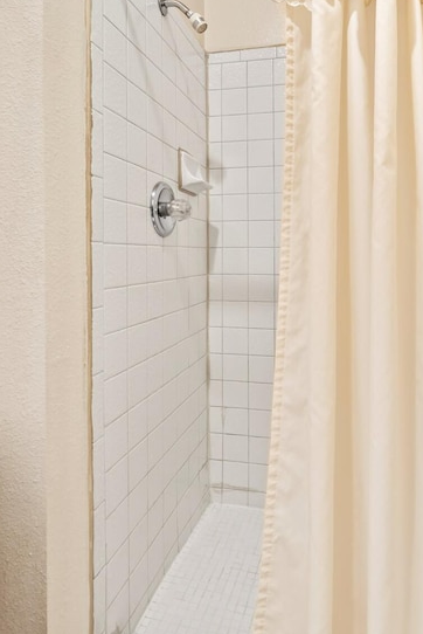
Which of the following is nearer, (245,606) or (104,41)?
(104,41)

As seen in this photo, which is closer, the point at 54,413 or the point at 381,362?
the point at 381,362

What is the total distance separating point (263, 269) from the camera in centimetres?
189

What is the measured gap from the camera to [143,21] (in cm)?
131

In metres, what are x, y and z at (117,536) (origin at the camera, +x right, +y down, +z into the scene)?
(-0.21, 0.51, 1.19)

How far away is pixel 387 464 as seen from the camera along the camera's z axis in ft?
2.66

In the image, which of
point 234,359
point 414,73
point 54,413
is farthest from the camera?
point 234,359

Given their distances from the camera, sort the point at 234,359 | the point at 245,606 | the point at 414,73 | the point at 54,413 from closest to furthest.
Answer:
the point at 414,73 → the point at 54,413 → the point at 245,606 → the point at 234,359

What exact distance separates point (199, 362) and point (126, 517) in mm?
725

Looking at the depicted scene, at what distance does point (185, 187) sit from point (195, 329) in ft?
1.71

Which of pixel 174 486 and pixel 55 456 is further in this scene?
pixel 174 486

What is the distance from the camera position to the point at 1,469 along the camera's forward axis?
99 centimetres

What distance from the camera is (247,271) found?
6.29 feet

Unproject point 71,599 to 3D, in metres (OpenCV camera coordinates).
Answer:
(-0.27, 0.56, 1.03)

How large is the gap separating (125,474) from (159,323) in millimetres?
432

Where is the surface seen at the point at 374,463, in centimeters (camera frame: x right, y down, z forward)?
(28, 25, 81)

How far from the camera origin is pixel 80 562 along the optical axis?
106 centimetres

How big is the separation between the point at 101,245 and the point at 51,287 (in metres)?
0.19

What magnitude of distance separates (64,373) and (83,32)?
70 cm

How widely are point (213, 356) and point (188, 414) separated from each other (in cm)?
30

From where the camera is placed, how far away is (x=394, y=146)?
802mm

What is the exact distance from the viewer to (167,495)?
5.03ft

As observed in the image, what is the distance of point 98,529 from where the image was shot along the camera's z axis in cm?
110
